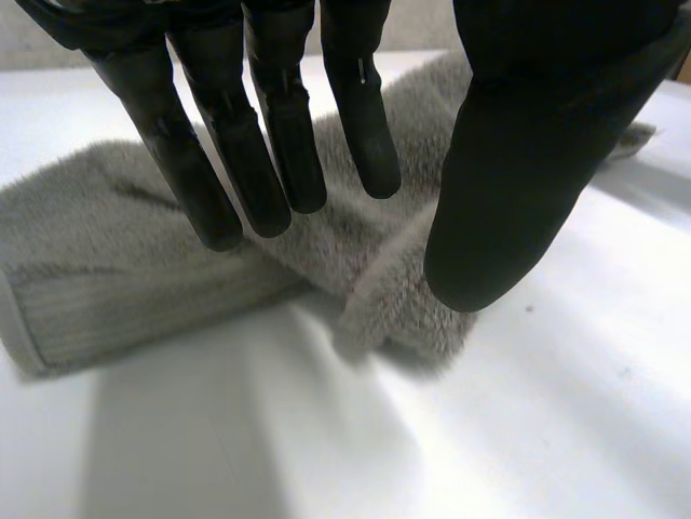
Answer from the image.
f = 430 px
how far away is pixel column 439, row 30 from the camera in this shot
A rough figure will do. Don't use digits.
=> seventy-seven centimetres
